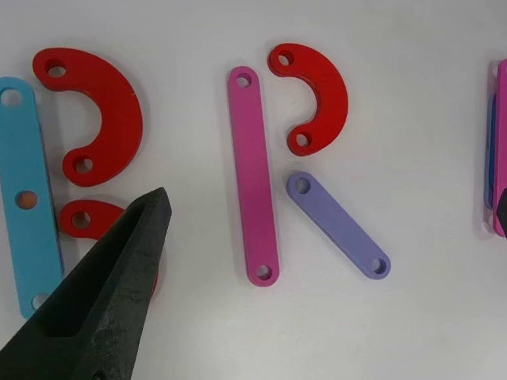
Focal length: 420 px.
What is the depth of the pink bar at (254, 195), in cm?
24.6
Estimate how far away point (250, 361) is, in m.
0.247
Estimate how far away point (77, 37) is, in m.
0.228
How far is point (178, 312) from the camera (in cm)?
23.6
